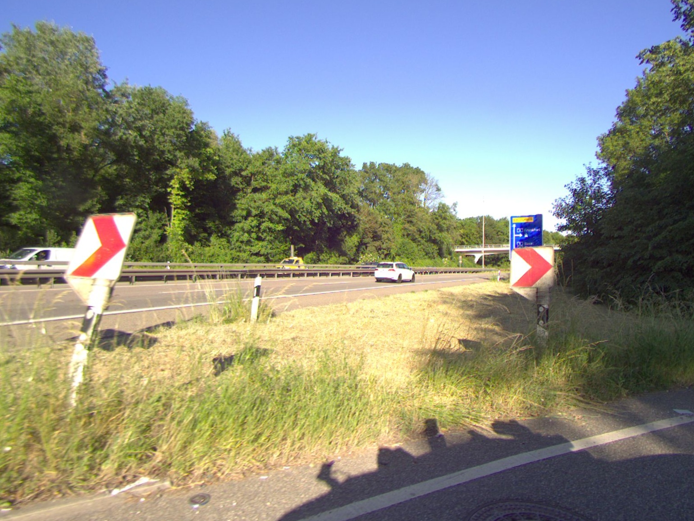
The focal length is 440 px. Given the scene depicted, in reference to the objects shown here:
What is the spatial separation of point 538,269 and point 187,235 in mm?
54727

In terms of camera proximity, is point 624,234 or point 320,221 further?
point 320,221

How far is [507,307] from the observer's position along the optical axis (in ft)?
52.0

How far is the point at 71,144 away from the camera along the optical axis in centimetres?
3911

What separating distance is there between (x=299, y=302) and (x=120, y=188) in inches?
1615

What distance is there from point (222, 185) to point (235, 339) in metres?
55.6

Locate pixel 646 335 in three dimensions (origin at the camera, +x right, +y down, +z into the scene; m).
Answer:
(3.64, 0.88, 5.31)

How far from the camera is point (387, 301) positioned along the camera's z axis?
15.7 m

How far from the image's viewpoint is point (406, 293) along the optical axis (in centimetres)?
1901

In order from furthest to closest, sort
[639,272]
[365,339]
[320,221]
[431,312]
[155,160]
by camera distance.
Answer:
[320,221] > [155,160] > [639,272] > [431,312] > [365,339]

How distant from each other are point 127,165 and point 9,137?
33.2 ft

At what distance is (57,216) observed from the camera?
4040cm

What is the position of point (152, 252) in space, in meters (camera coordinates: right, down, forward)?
(-19.28, -0.77, 44.56)

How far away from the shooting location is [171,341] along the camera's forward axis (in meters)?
7.38

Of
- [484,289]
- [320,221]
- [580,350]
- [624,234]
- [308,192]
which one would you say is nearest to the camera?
[580,350]

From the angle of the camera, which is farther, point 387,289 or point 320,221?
point 320,221

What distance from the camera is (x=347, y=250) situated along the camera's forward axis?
77.9 meters

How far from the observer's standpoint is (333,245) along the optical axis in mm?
75685

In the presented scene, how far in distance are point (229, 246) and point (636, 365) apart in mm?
55344

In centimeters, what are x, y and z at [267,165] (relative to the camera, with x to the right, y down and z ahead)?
(-1046, -1191, 5832)

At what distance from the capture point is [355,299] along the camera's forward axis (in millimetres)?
15536

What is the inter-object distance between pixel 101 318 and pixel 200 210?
49728 mm

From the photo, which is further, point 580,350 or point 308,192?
point 308,192
